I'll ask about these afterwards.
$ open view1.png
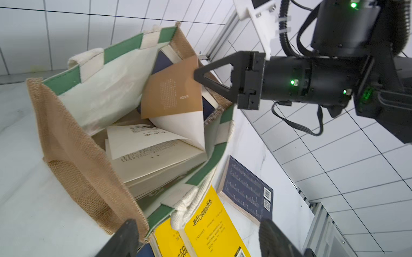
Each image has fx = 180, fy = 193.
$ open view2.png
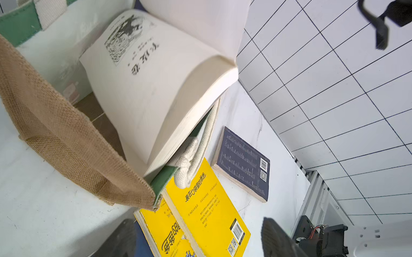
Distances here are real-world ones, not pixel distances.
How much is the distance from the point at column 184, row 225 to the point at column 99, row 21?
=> My estimate is 0.329 metres.
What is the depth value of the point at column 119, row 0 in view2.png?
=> I'd estimate 0.225 metres.
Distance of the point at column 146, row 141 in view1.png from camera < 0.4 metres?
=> Yes
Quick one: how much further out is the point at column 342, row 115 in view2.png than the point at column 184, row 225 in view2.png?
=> Something like 0.257 metres.
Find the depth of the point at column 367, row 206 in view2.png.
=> 0.655 metres or so.
